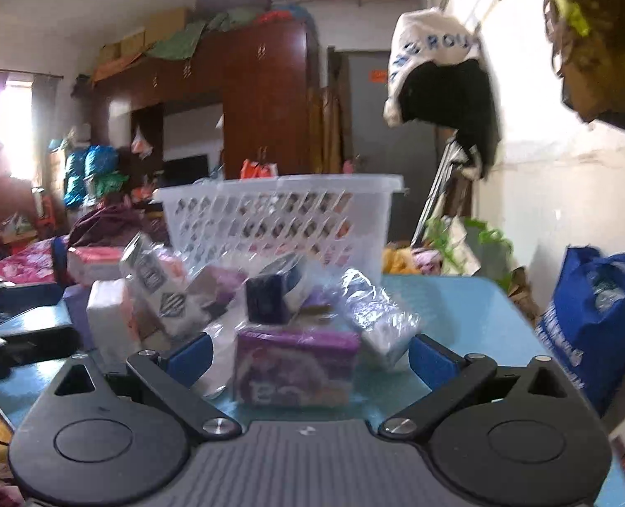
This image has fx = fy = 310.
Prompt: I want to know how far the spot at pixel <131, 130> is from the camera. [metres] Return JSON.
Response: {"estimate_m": 2.743}

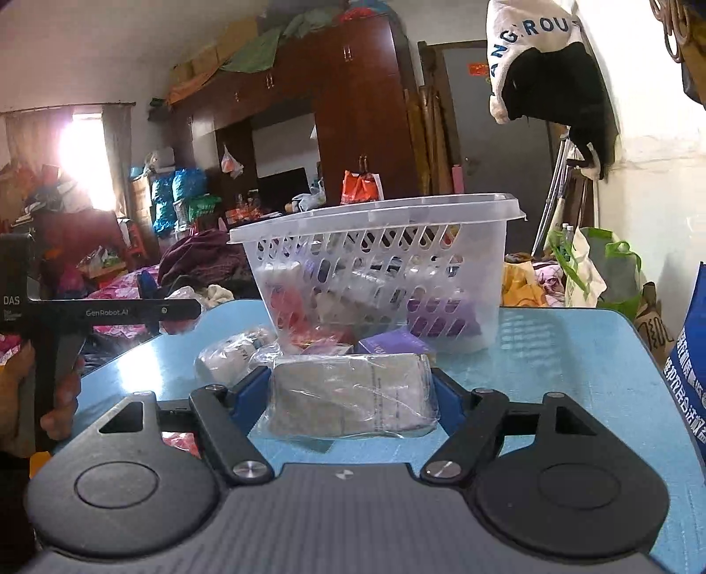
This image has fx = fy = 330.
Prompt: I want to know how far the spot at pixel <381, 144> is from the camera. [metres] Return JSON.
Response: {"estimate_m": 2.325}

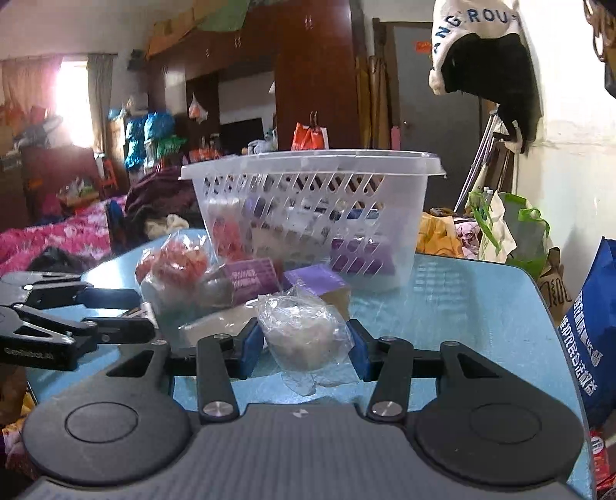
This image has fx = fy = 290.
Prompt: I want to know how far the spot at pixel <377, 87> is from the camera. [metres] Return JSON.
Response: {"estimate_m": 2.316}

